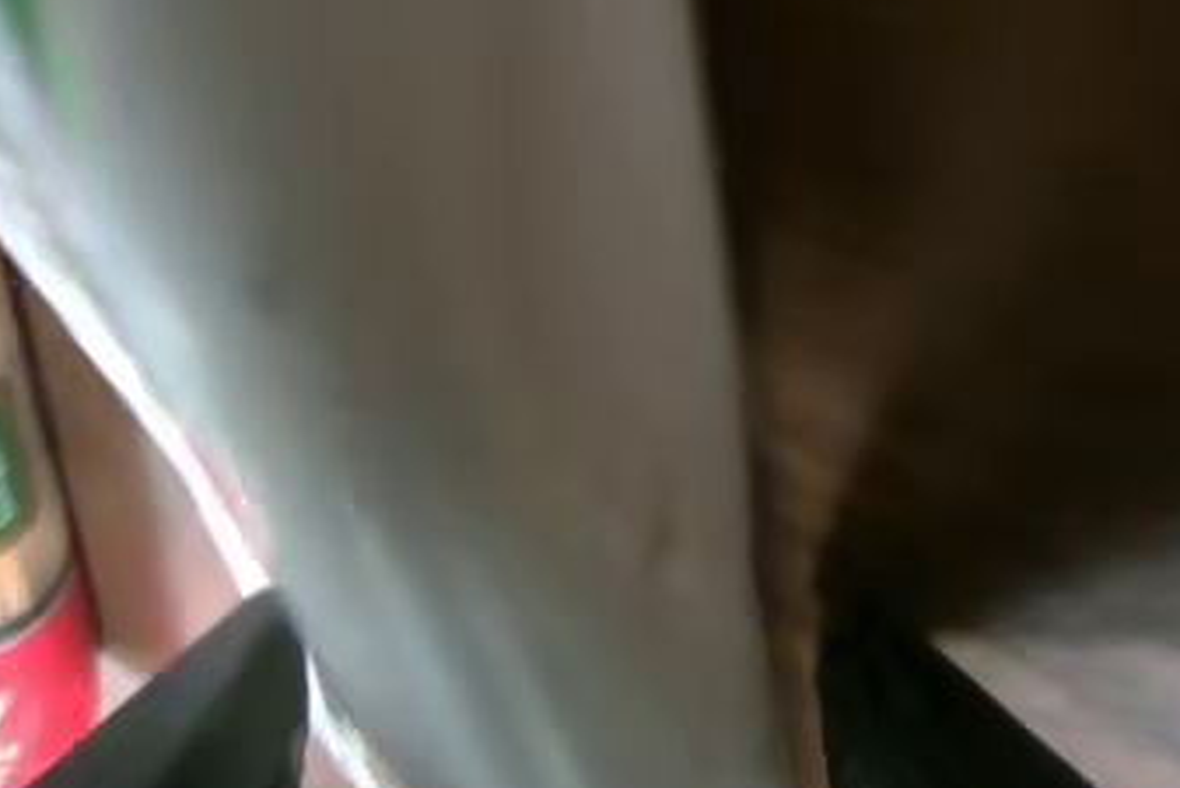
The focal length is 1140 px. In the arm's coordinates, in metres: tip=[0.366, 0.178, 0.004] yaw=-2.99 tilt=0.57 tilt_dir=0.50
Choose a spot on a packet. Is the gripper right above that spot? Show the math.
Packet: at (404, 239)
Spot straight below the gripper: (565, 650)
Error right in the image ≈ -0.012 m
Error up in the image ≈ 0.038 m
Image right, in the arm's axes = (cos(yaw), sin(yaw)) = (cos(-2.99), sin(-2.99)) = (-0.989, -0.151)
Image up, in the arm's axes = (-sin(yaw), cos(yaw)) = (0.151, -0.989)
Move = error right × image right + error up × image up = -0.012 × (-0.989, -0.151) + 0.038 × (0.151, -0.989) = (0.018, -0.036) m
New position = tip + move = (0.366, 0.178) + (0.018, -0.036) = (0.384, 0.142) m
Distance to move = √(0.018² + (-0.036)²) = 0.040 m
Lined up (within 0.02 m)? 0.040 ≥ 0.02, so no
